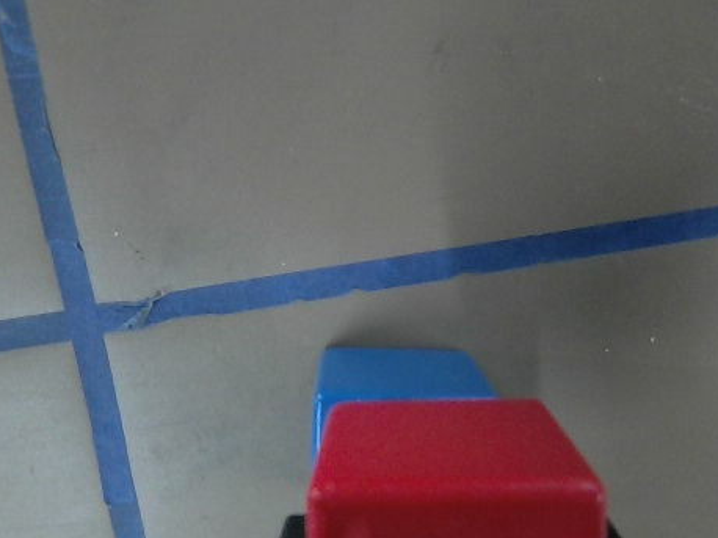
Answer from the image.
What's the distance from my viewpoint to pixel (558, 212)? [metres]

0.232 metres, roughly.

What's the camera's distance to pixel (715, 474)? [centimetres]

24.5 centimetres from the camera.

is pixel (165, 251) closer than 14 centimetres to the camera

No.

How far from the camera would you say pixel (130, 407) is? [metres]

Looks like 0.239 metres.

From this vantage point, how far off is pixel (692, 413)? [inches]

It's about 9.5 inches away.

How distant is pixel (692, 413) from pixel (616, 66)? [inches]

It comes to 4.6 inches.

